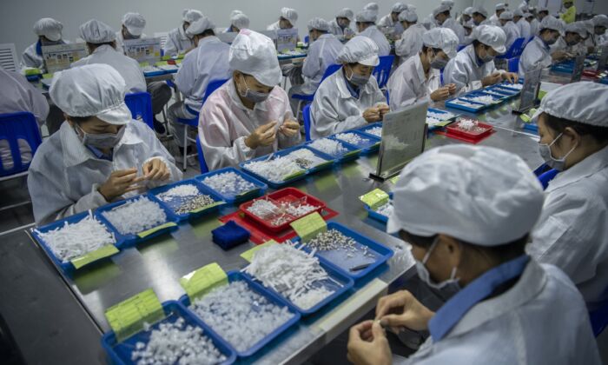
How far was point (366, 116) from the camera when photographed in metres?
2.77

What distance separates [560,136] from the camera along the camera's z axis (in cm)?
161

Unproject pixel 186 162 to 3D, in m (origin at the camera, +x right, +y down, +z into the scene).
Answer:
(-1.34, -0.23, 4.31)

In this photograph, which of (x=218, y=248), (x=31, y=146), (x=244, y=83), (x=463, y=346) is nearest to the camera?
(x=463, y=346)

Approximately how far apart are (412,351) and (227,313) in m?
1.44

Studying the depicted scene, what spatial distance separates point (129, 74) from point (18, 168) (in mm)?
1422

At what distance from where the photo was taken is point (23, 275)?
4.12ft

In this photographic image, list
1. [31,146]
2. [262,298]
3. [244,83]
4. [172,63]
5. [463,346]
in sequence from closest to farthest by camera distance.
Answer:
1. [463,346]
2. [262,298]
3. [244,83]
4. [31,146]
5. [172,63]

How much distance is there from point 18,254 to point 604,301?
2.21 meters

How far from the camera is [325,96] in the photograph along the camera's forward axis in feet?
9.51

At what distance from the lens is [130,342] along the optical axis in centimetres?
98

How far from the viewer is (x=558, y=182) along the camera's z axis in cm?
154

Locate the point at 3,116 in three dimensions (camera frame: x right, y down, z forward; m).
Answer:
(-2.00, -0.44, 2.52)

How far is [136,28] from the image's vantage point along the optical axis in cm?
599

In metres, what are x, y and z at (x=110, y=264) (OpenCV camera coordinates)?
(-0.67, 0.28, 1.30)

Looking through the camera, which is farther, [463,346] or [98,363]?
[98,363]

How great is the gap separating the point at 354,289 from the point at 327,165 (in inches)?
37.4

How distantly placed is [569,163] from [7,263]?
7.22ft

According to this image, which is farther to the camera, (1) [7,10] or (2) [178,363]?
(1) [7,10]

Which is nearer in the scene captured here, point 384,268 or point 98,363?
point 98,363

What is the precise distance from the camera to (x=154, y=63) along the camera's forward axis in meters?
5.01

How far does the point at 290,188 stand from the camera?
1.80 m

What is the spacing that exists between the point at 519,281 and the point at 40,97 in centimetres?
391
